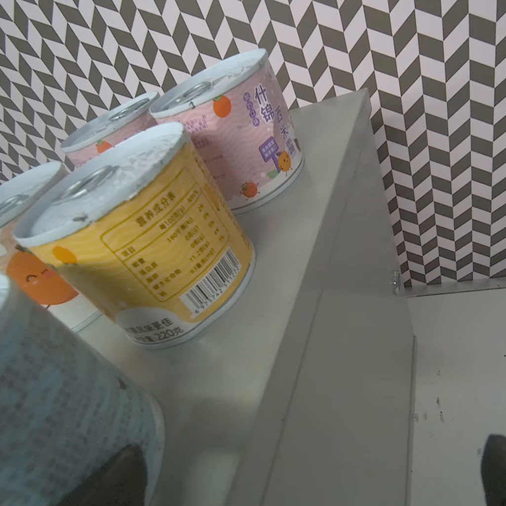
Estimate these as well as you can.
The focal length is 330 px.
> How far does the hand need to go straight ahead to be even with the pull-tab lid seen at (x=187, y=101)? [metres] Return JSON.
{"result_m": 0.140}
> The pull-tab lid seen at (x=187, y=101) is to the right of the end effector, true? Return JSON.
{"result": false}
